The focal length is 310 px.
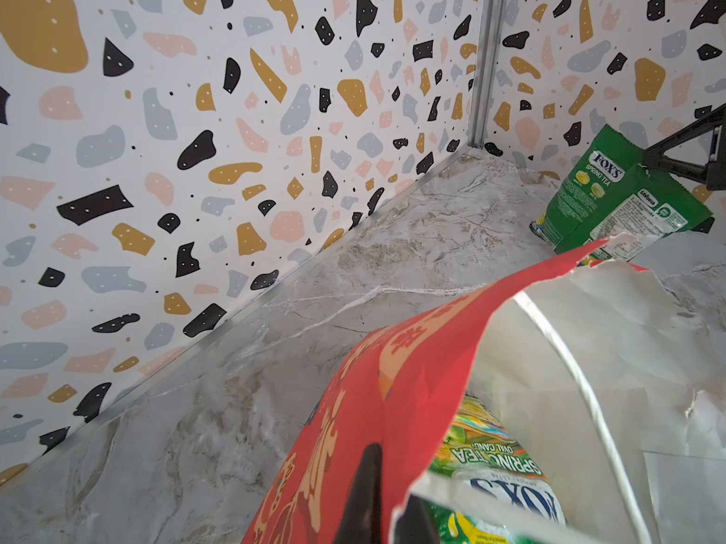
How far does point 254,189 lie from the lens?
44.0 cm

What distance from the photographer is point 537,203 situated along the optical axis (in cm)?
55.0

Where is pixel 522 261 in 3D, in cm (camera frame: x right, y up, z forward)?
(24.8, 1.4, 46.6)

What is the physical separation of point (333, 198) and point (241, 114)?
0.615 feet

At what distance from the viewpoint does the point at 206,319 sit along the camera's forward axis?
0.476m

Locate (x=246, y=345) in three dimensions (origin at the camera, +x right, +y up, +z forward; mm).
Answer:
(-158, -95, 442)

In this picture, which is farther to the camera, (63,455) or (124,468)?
(63,455)

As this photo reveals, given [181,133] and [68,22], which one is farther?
[181,133]

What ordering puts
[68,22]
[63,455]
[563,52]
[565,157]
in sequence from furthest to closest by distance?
[565,157], [563,52], [63,455], [68,22]

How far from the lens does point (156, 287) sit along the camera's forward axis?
1.341 feet

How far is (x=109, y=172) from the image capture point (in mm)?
331

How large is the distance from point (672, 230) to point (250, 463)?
1.719 feet

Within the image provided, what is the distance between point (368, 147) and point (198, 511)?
50.8 centimetres

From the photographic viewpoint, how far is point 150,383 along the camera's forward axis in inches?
16.86

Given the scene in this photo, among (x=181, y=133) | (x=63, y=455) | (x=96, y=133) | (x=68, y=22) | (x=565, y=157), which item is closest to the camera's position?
(x=68, y=22)

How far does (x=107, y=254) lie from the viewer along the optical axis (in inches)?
14.12

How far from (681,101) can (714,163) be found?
331mm

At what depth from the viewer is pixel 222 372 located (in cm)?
42.0

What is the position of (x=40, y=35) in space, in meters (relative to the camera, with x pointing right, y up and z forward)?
(-0.242, 0.167, 0.267)

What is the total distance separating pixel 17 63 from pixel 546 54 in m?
0.700

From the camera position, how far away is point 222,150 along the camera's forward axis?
1.281 feet

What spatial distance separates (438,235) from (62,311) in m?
0.484

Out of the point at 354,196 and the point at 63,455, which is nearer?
the point at 63,455
